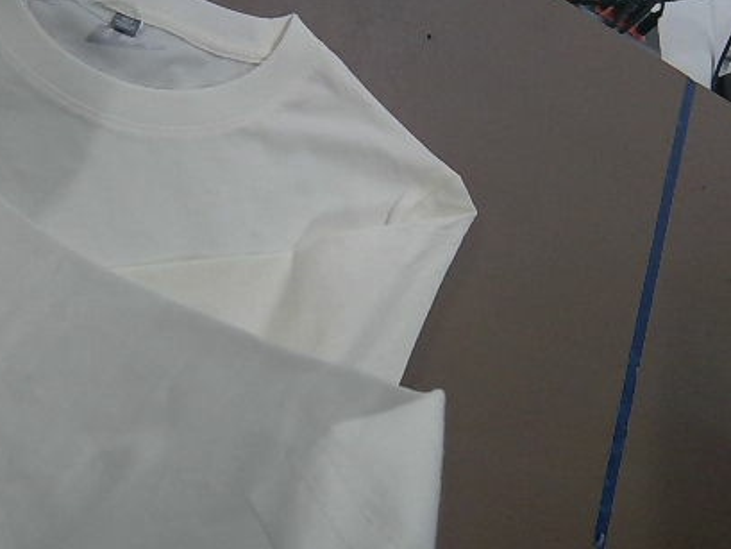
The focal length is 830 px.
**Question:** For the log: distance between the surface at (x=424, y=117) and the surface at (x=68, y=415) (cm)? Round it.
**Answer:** roughly 27cm

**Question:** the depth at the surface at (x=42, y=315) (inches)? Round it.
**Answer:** 15in or so.

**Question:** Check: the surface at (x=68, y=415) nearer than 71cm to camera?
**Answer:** Yes

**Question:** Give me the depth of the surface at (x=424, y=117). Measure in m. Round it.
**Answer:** Maybe 0.51m.

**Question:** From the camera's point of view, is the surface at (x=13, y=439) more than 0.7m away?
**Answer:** No

